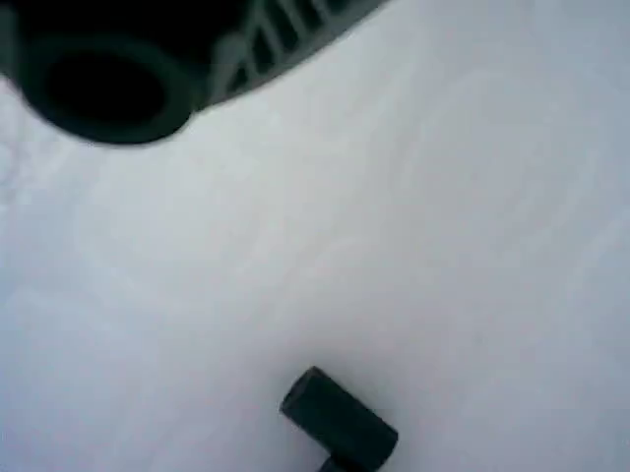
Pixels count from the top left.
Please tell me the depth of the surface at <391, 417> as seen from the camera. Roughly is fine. about 298mm
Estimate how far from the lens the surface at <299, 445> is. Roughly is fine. about 287mm
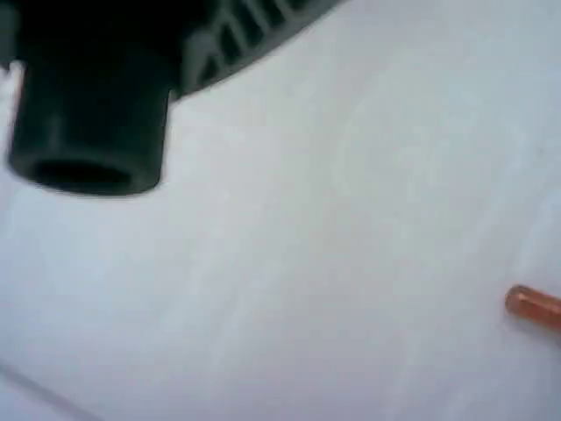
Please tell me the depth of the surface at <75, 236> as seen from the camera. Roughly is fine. about 273mm
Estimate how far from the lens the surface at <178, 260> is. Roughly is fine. about 272mm
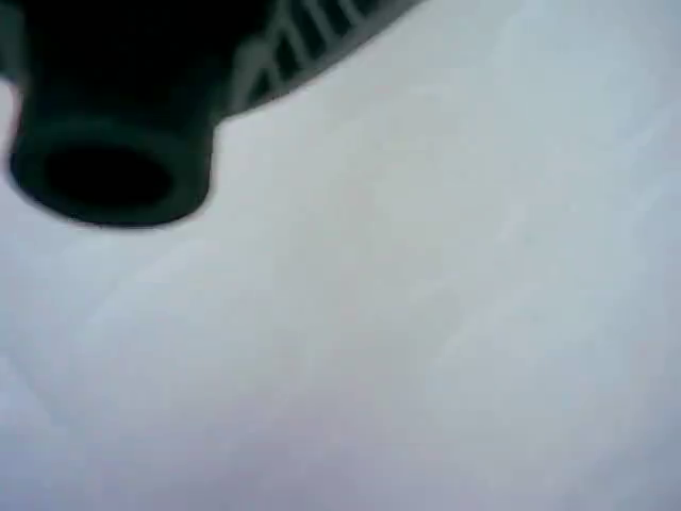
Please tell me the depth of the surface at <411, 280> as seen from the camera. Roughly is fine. about 311mm
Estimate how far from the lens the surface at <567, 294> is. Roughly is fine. about 311mm
